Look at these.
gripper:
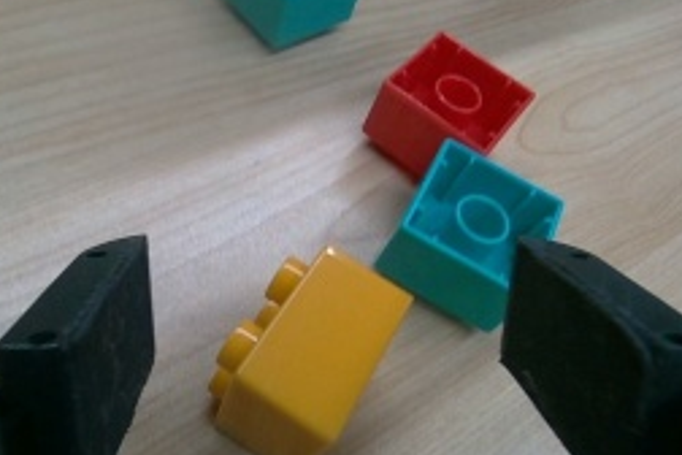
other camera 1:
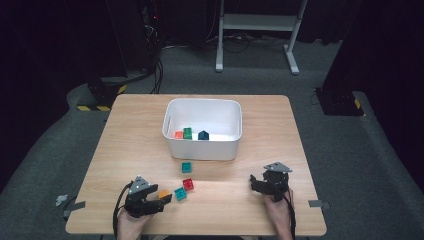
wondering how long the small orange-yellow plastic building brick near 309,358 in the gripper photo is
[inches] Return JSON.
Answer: {"value_in": 1.6}
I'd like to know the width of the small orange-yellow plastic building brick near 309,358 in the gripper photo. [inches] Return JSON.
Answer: {"value_in": 0.9}
